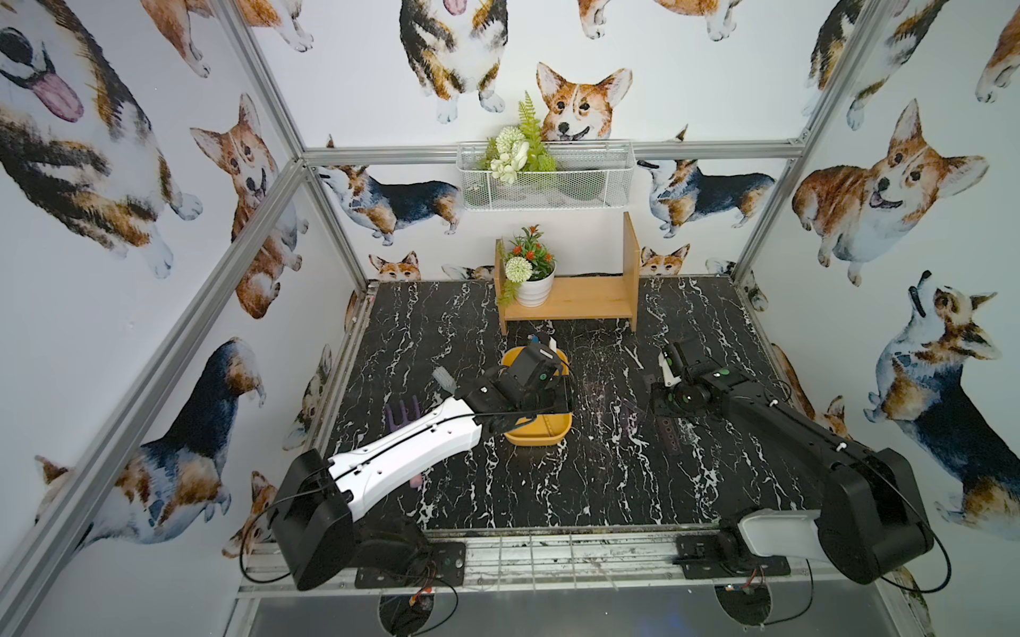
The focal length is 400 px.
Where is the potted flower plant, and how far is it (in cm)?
(529, 267), 94.9 cm
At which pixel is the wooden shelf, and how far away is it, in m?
(571, 298), 1.091 m
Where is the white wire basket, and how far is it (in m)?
(496, 175), 0.844 m
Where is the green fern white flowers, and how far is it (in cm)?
(512, 151), 80.7 cm
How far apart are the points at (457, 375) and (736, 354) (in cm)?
74.1
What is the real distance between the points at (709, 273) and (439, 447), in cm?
108.4
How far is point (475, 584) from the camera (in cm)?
73.6
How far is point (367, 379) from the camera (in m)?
1.020
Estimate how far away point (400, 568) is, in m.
0.631
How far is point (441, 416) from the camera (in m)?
0.520
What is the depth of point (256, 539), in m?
0.787
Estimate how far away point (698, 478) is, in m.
0.859
